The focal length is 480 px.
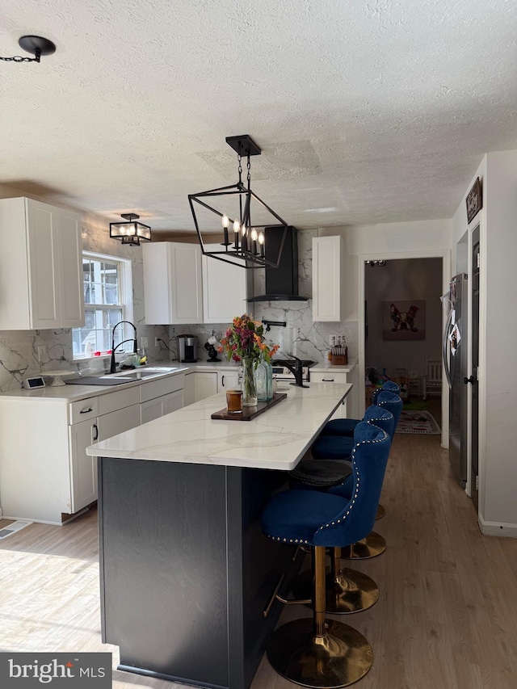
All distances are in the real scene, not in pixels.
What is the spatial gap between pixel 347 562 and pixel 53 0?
2947 mm

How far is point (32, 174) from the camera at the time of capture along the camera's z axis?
3396mm

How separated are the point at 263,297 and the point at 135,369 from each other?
1.60m

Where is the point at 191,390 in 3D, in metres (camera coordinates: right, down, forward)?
(-0.75, 0.52, 5.40)

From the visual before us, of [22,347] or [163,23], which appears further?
[22,347]

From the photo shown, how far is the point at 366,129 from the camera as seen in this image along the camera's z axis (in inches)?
104

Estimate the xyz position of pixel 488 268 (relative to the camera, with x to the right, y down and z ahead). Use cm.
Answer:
(145, -48, 304)

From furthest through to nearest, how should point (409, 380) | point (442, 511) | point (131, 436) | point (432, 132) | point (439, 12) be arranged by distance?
point (409, 380)
point (442, 511)
point (432, 132)
point (131, 436)
point (439, 12)

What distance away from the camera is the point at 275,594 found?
224 cm

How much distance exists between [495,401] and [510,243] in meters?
0.99

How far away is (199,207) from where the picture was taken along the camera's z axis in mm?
4422

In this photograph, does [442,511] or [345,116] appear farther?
[442,511]

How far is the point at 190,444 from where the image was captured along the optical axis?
1977mm

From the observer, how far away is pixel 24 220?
11.0 ft

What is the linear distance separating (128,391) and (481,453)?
2716 mm

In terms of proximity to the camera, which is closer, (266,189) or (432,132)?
(432,132)

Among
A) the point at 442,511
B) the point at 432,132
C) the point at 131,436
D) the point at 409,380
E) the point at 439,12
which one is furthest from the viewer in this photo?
the point at 409,380

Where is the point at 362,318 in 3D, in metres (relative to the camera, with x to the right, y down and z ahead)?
(1.17, -0.29, 5.43)

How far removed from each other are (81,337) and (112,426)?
121cm

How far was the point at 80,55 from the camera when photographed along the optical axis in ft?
6.12

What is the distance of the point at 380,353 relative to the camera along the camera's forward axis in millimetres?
8664

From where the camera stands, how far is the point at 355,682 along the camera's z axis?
186 centimetres

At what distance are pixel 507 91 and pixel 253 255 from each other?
1.43 m
